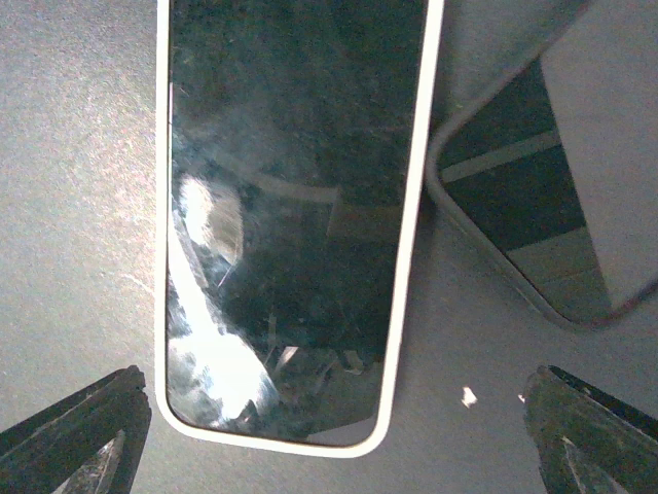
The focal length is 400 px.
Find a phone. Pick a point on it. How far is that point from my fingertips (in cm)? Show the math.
Where the fingertips would meet: at (336, 388), depth ≈ 9.6 cm
Phone: at (295, 102), depth ≈ 11.4 cm
Forward = object depth - fingertip depth = 11.4 - 9.6 = 1.8 cm
Right of the fingertips ≈ -1.1 cm
Down from the fingertips ≈ -7.5 cm
Straight-line distance = √(forward² + right² + down²) = √(1.8² + (-1.1)² + (-7.5)²) = 7.8 cm
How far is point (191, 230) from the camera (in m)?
0.12
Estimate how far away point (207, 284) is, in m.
0.13
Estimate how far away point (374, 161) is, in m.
0.12
